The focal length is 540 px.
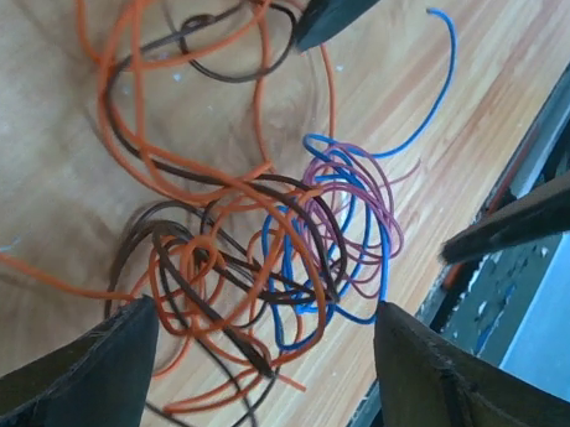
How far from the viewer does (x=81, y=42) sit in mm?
139

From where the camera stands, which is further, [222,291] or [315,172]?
[315,172]

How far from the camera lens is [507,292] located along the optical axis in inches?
16.41

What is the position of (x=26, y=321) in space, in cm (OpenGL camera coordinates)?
(-6.9, -2.9, -13.8)

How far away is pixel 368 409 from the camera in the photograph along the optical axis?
295 mm

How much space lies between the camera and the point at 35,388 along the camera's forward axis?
0.270 ft

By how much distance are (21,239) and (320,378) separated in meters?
0.160

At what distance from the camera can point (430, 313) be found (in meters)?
0.335

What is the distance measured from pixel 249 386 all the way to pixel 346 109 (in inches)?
4.77

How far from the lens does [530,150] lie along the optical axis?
41.3 cm

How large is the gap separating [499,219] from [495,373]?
6.4cm

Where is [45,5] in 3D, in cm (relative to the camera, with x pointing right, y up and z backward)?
(-5.8, 5.0, -13.1)

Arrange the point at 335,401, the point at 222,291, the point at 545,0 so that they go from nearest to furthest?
the point at 222,291 < the point at 335,401 < the point at 545,0

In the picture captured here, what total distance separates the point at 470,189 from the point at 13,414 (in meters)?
0.315

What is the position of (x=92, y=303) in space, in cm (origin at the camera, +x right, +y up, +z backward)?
(-5.6, -2.6, -15.2)

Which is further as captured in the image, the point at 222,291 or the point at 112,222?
the point at 222,291

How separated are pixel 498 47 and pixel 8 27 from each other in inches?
11.44

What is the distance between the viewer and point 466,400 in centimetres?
8.3

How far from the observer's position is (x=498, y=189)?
0.381 m

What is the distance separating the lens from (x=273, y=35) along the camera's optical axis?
0.623 feet

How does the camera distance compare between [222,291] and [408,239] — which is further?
[408,239]

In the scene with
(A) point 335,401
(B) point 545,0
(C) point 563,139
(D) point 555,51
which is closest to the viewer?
(A) point 335,401

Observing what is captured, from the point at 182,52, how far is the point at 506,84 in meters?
0.260
